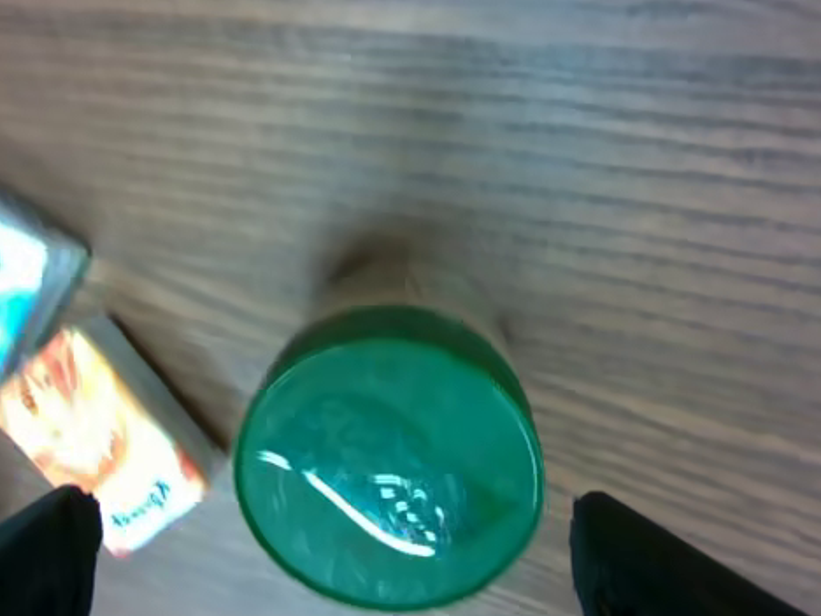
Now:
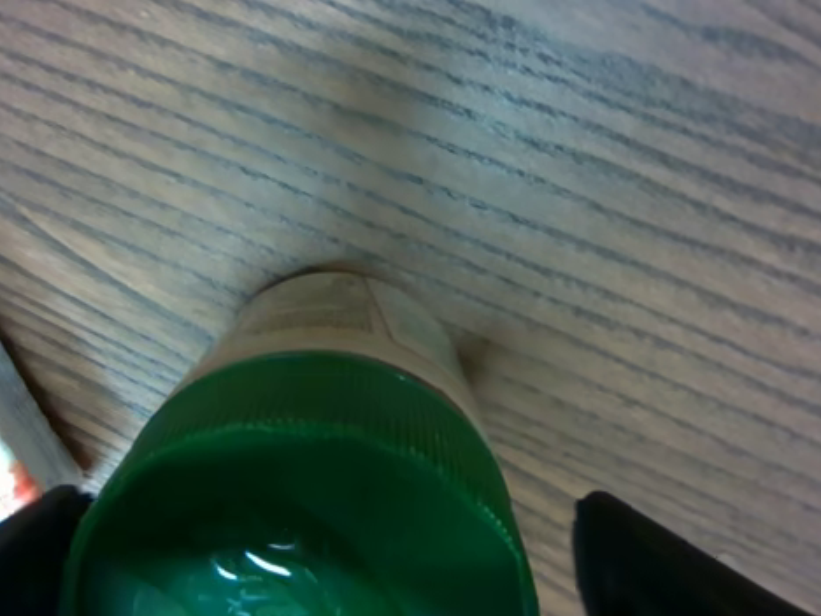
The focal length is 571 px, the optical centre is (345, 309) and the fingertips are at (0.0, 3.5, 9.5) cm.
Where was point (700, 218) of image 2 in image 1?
[664, 152]
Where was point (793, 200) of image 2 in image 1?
[740, 120]
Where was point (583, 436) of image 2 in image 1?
[614, 352]
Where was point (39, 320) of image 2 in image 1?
[175, 344]
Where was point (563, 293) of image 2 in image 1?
[567, 238]
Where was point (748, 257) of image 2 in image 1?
[714, 174]
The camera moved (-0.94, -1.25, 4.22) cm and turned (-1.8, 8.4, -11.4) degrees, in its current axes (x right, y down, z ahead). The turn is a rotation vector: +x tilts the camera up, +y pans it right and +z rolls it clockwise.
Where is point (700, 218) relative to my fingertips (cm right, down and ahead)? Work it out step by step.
Same point in image 1: (664, 152)
Lens distortion: small
Corrected for the turn = (664, 152) rotated by (1.8, -8.4, 11.4) degrees = (588, 199)
Shift in x = 588 − 700 = -112 px
Pixels from centre = 588 − 345 = 243 px
Depth = (focal length × move right − pixels from centre × move ahead) ÷ shift = (571 × (-0.94) − 243 × 4.22) ÷ (-112) = (-536.74 − 1025.46) ÷ (-112) = -1562.2 ÷ (-112) = 13.9 cm
Right of the camera = (x − centre x) × depth ÷ focal length = (700 − 345) × 13.9 ÷ 571 = 8.6 cm
Down from the camera = (y − centre y) × depth ÷ focal length = (218 − 309) × 13.9 ÷ 571 = -2.2 cm
Offset = (right, down, depth) − fingertips = (8.6, -2.2, 13.9) − (0.0, 3.5, 9.5) = (8.6, -5.7, 4.4) cm
Between the fingers? no
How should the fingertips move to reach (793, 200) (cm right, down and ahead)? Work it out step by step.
Same point in image 1: (740, 120)
Lens distortion: small
Corrected for the turn = (740, 120) rotated by (1.8, -8.4, 11.4) degrees = (658, 185)
Shift in x = 658 − 793 = -135 px
Pixels from centre = 658 − 345 = 313 px
Depth = (focal length × move right − pixels from centre × move ahead) ÷ shift = (571 × (-0.94) − 313 × 4.22) ÷ (-135) = (-536.74 − 1320.86) ÷ (-135) = -1857.6 ÷ (-135) = 13.8 cm
Right of the camera ≈ 11.0 cm
Down from the camera ≈ -2.7 cm
Offset = (right, down, depth) − fingertips = (11.0, -2.7, 13.8) − (0.0, 3.5, 9.5) = (11.0, -6.2, 4.3) cm
Between the fingers? no
